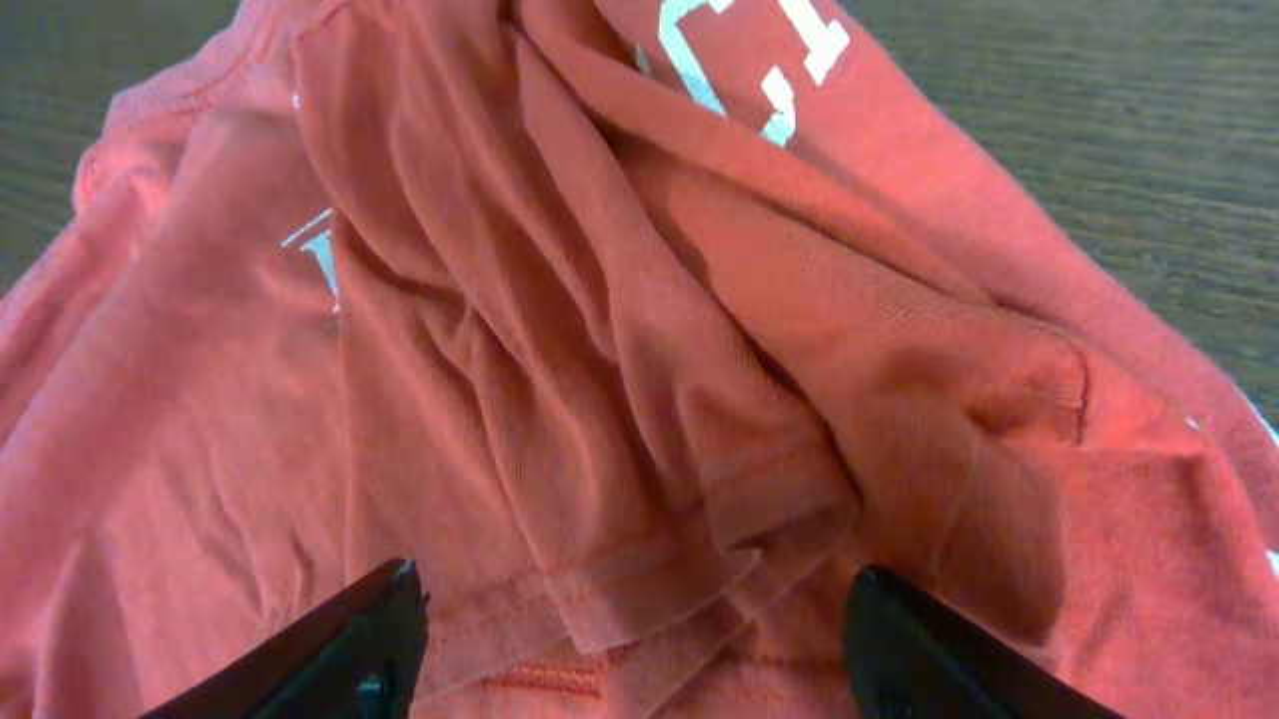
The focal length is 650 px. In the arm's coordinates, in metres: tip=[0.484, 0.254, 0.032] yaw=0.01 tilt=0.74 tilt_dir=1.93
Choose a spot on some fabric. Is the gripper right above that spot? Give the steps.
Fabric: at (548, 296)
Going straight down, the gripper lands at: (663, 585)
Gap right in the image ≈ -0.022 m
Gap up in the image ≈ 0.054 m
Image right, in the arm's axes = (cos(yaw), sin(yaw)) = (cos(0.01), sin(0.01)) = (1.000, 0.010)
Image up, in the arm's axes = (-sin(yaw), cos(yaw)) = (-0.010, 1.000)
Move = gap right * image right + gap up * image up = -0.022 * (1.000, 0.010) + 0.054 * (-0.010, 1.000) = (-0.023, 0.054) m
Goal = tip + move = (0.484, 0.254) + (-0.023, 0.054) = (0.461, 0.308) m
Length of the move = sqrt((-0.023)^2 + 0.054^2) = 0.059 m
Lined up (within 0.02 m)? 0.059 >= 0.02, so no
